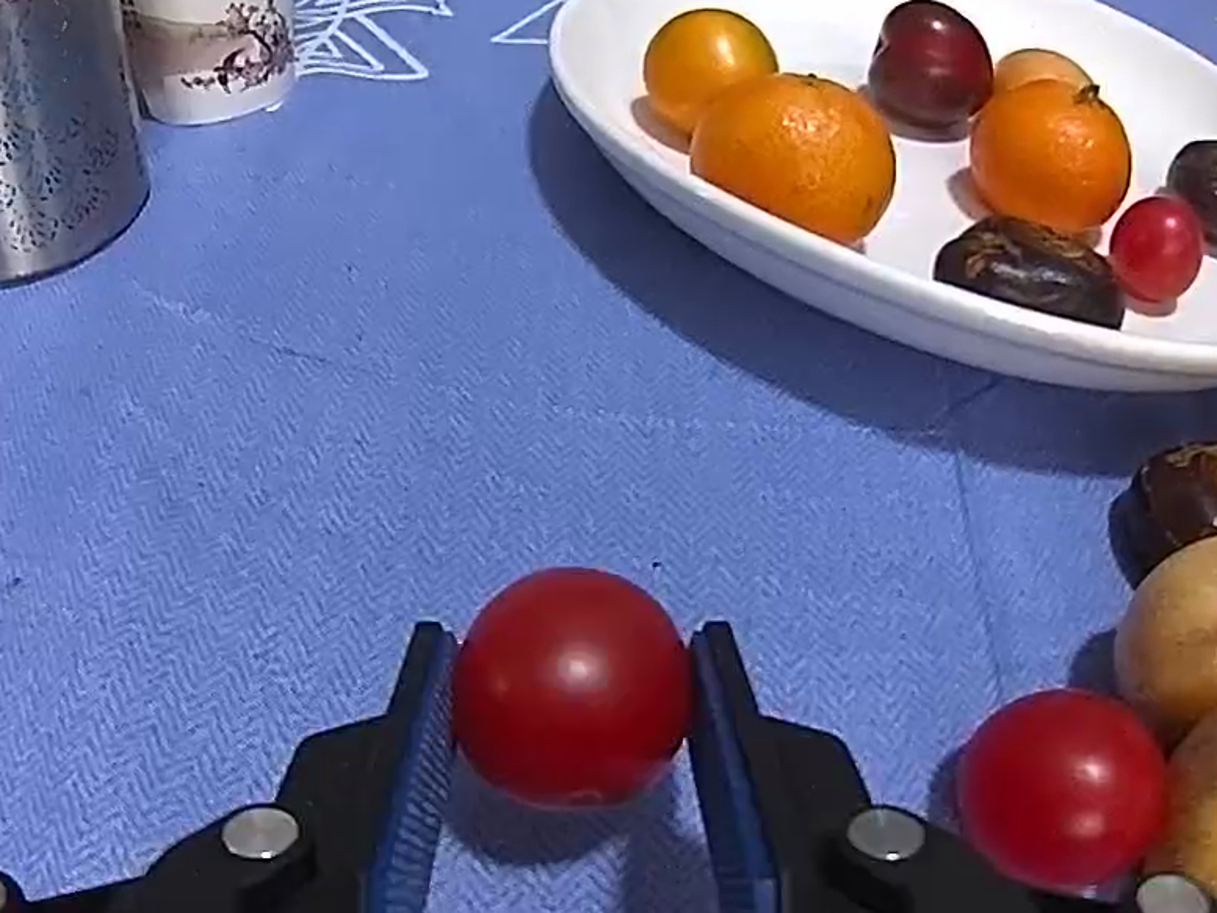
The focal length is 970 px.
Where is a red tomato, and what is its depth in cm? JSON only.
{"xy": [569, 674], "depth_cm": 10.8}
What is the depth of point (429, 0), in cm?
35.6
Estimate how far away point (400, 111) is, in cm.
29.0
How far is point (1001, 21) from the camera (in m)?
0.328
